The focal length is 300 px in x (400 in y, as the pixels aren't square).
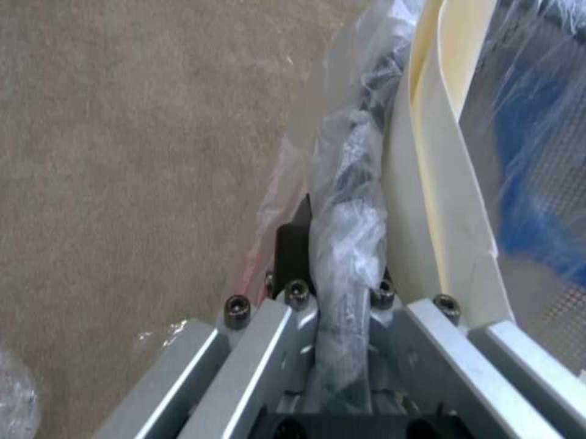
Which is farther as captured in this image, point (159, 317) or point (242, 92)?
point (242, 92)

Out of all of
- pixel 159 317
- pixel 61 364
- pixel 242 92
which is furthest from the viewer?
pixel 242 92

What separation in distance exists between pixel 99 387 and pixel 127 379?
1.20 inches

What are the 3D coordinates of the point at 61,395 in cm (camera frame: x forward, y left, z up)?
(34.5, 26.8, -15.5)

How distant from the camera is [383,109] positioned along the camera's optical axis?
14.2 centimetres

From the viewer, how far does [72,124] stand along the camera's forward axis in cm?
45.0

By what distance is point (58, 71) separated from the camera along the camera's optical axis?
470 millimetres

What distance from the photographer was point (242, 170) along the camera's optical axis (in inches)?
22.03

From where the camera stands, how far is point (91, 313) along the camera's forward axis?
0.384 metres

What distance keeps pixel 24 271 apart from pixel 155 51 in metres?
0.354

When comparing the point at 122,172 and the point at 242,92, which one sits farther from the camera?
the point at 242,92

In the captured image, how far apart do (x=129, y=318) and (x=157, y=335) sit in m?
0.040

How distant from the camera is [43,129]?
43.0cm

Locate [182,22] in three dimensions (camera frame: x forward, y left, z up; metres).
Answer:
(0.627, 0.232, 0.311)

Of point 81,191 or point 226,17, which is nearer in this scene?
point 81,191

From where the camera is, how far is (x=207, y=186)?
514mm

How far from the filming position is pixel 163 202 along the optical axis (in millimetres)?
471

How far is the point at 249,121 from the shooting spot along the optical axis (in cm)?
60.6

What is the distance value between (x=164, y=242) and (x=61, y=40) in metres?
0.315

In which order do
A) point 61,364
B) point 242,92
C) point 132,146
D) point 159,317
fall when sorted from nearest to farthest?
1. point 61,364
2. point 159,317
3. point 132,146
4. point 242,92

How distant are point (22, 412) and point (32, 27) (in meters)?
0.445

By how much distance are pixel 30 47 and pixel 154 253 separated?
31.9cm

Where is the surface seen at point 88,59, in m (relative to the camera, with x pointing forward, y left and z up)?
(0.500, 0.343, 0.202)
